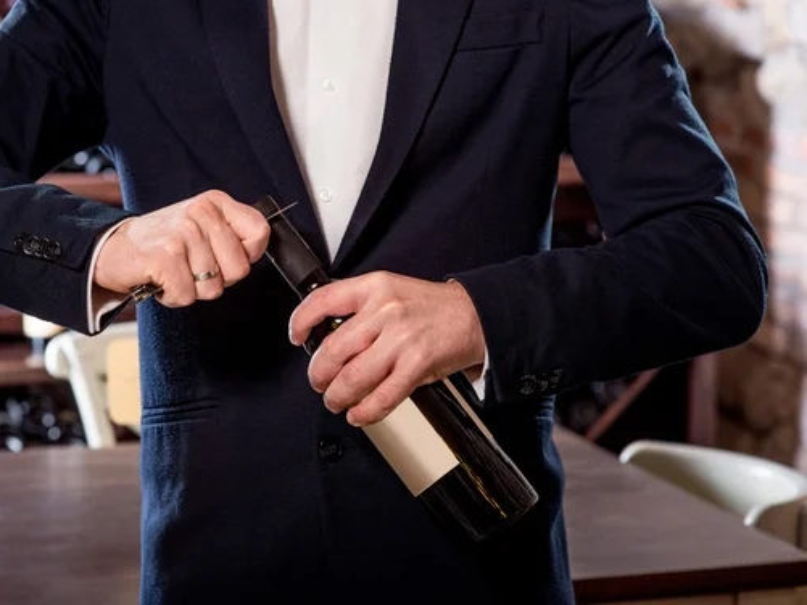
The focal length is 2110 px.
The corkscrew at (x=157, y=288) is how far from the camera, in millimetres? around 1523 millimetres
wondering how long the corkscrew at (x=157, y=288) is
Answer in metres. around 0.140 metres
